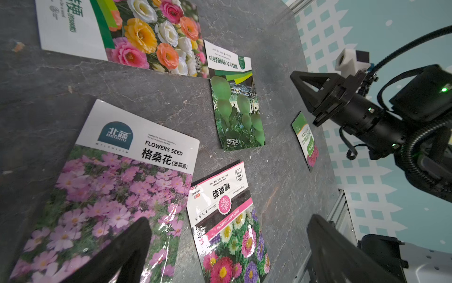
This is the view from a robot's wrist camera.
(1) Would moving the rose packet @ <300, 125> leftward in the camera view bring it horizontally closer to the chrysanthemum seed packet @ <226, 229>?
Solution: yes
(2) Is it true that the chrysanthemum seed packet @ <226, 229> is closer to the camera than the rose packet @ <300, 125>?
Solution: yes
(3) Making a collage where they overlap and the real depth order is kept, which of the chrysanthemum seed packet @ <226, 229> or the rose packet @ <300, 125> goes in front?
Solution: the chrysanthemum seed packet
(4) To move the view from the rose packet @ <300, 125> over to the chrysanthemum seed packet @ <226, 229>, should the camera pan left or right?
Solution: left
